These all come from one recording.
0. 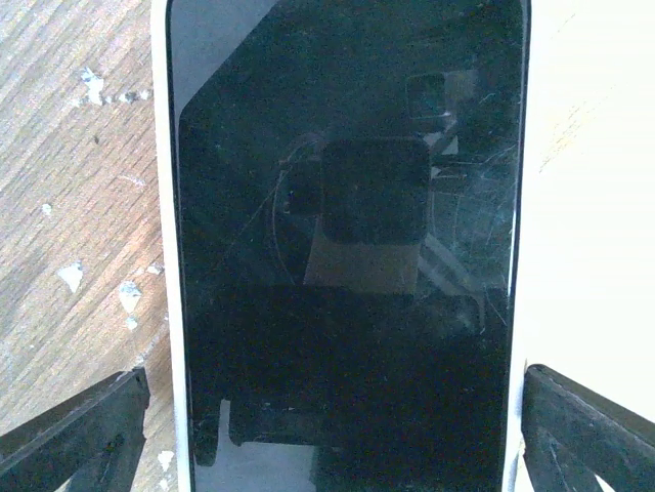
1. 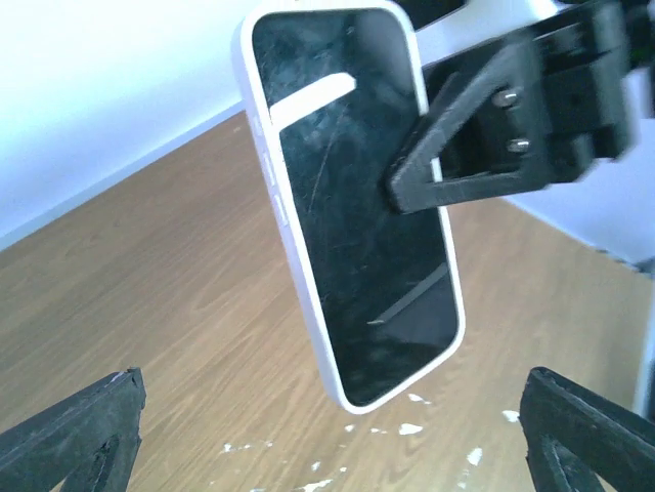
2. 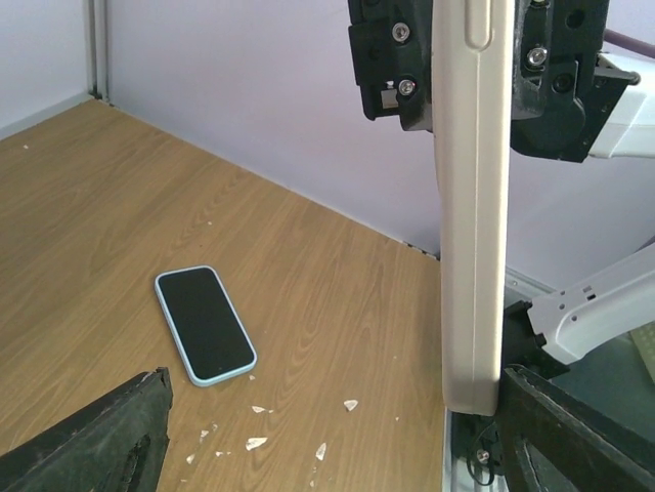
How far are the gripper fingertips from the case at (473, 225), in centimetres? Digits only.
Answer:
5.1
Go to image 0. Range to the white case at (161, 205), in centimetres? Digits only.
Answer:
8.6
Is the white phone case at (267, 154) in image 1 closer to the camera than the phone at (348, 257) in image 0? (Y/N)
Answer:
N.
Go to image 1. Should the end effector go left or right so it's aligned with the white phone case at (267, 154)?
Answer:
left
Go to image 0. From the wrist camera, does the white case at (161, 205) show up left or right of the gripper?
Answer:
left
